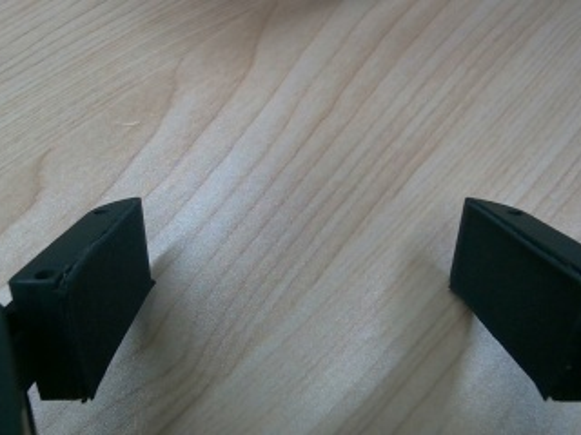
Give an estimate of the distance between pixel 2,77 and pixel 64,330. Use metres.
0.118 metres

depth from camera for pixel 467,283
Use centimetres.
9.2 centimetres

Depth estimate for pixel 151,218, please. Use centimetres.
11.0 centimetres

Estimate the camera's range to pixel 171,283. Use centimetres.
10.2 centimetres

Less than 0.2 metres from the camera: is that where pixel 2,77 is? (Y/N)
Y

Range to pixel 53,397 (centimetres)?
6.2 centimetres

